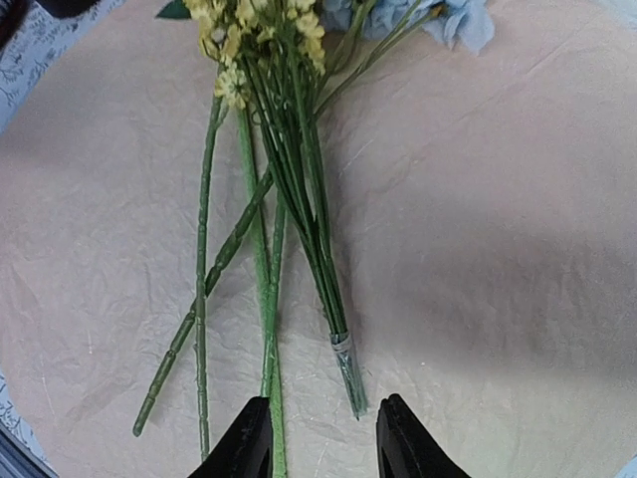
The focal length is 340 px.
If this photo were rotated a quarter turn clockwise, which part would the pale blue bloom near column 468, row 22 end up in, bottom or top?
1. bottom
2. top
1.
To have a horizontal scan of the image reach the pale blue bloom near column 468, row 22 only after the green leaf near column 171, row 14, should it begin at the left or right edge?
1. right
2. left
2.
